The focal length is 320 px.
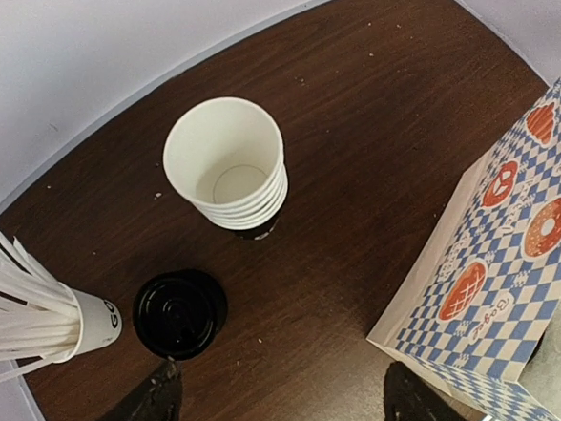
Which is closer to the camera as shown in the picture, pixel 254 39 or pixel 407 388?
pixel 407 388

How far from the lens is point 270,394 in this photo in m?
0.344

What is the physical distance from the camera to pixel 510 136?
278mm

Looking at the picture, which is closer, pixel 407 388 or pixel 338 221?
pixel 407 388

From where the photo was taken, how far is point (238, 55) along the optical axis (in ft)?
1.632

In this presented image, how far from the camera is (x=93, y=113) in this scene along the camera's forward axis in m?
0.466

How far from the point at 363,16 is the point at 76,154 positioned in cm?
57.1

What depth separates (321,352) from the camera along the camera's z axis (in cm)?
35.8

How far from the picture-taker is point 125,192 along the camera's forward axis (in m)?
0.429

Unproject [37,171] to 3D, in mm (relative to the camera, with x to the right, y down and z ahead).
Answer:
(-431, -71, 456)

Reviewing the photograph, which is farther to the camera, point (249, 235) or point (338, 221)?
point (338, 221)

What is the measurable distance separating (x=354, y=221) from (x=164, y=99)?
0.348 metres

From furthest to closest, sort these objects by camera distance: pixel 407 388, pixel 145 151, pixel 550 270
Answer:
pixel 145 151 > pixel 550 270 > pixel 407 388

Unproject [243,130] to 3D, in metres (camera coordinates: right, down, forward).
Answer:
(-0.029, -0.064, 0.251)

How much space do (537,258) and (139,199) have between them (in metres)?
0.447

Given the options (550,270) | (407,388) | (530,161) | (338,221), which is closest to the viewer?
(407,388)

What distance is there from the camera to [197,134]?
0.243 metres

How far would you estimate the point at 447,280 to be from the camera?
0.241m

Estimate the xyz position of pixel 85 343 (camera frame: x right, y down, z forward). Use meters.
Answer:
(-0.208, 0.141, 0.279)

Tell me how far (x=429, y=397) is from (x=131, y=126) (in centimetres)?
51.5

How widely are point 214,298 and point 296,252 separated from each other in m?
0.125

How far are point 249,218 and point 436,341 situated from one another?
0.572ft

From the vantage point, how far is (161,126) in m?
0.459
